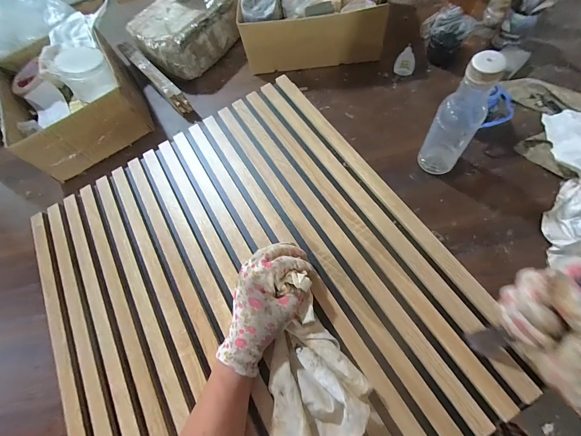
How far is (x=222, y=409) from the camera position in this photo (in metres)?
0.286

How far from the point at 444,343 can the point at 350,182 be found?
235mm

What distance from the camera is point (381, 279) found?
357mm

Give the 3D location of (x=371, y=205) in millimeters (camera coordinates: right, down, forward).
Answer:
(115, -18, 397)

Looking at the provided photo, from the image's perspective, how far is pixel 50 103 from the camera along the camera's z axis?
2.021 ft

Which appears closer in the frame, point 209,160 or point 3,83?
point 209,160

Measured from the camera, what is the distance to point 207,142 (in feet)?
1.594

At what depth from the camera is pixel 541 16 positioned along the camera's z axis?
2.010ft

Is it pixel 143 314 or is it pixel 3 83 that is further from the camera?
pixel 3 83

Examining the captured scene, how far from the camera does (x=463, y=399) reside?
0.296 meters

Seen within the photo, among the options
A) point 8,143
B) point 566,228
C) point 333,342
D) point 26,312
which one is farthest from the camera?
point 26,312

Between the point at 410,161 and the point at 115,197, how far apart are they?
1.727 ft

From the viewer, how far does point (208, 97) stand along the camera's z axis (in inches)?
26.42

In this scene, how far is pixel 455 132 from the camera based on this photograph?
0.419 meters

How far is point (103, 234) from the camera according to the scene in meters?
0.437

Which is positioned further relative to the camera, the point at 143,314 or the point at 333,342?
the point at 143,314

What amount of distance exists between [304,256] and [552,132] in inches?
19.84

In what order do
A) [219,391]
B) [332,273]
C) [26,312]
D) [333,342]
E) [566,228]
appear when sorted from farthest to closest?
[26,312] → [566,228] → [332,273] → [333,342] → [219,391]

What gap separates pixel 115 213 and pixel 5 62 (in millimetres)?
485

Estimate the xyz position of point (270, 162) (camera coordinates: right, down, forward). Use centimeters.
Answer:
(-3.2, -9.0, 45.2)

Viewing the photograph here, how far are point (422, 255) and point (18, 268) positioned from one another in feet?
2.674

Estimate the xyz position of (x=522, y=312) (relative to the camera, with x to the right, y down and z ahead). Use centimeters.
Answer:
(20.4, 8.3, 24.5)

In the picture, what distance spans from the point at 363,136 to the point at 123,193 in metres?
0.456
